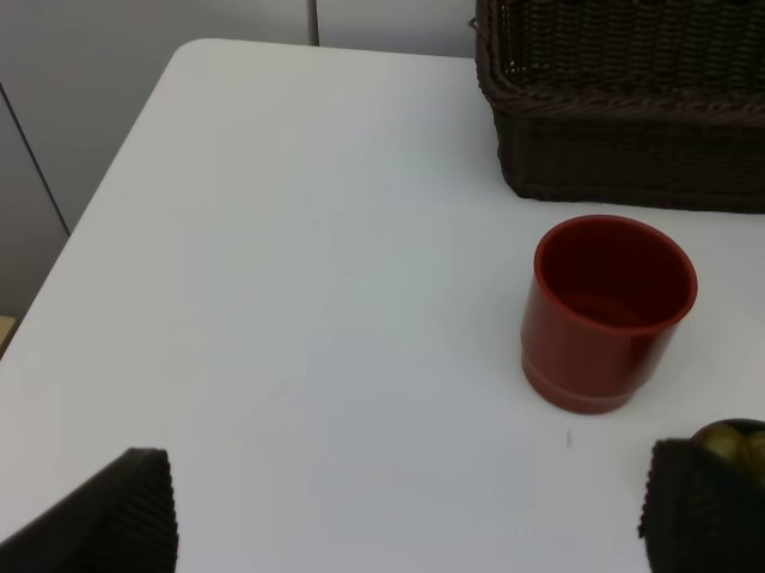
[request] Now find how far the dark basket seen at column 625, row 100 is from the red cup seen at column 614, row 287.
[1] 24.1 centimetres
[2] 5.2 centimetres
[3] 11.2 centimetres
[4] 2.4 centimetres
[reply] 3
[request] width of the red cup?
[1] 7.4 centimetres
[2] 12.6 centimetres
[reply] 1
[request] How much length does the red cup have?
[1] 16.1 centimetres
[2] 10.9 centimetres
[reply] 2
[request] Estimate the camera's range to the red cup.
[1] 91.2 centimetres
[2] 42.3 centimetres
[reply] 2
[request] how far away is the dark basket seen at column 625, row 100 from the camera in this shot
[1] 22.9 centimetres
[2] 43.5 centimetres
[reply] 2
